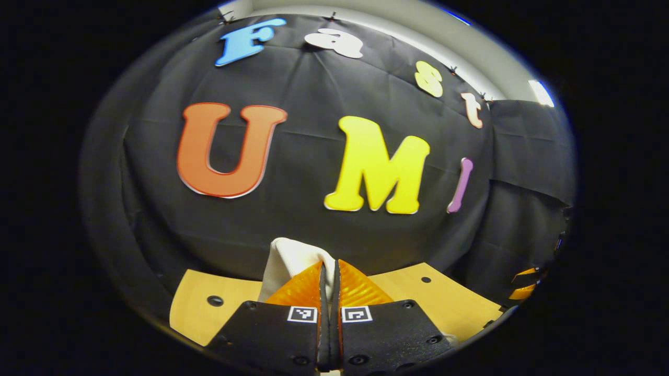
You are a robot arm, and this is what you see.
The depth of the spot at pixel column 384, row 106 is 44.5 cm.
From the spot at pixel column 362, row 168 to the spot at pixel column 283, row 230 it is 29.2 cm.
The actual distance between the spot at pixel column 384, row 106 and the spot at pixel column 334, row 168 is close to 28.4 cm.
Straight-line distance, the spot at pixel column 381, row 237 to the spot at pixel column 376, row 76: 63.2 cm.
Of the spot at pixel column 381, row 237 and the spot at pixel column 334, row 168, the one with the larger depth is the spot at pixel column 381, row 237.
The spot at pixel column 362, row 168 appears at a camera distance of 45.3 cm.
